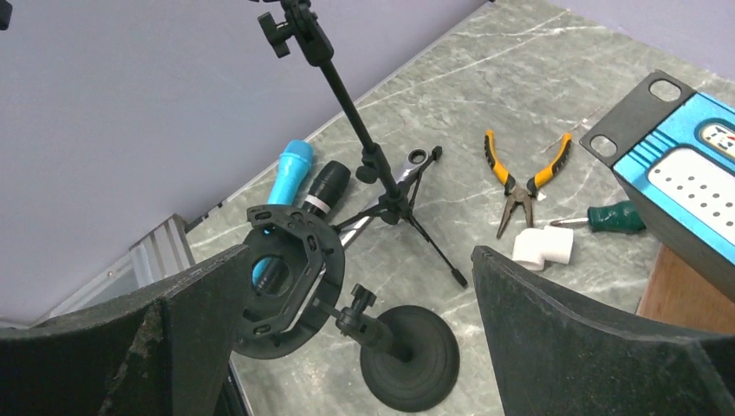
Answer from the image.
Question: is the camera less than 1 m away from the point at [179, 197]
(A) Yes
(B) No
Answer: (A)

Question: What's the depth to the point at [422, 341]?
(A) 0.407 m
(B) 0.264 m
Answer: (A)

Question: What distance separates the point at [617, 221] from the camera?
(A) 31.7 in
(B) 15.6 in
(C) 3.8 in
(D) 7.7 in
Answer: (B)

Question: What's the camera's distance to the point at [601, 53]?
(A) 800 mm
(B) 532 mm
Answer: (B)

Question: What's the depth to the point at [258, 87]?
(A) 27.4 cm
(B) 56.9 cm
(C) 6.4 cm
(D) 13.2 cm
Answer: (B)

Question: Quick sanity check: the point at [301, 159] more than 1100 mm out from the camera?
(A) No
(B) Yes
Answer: (A)

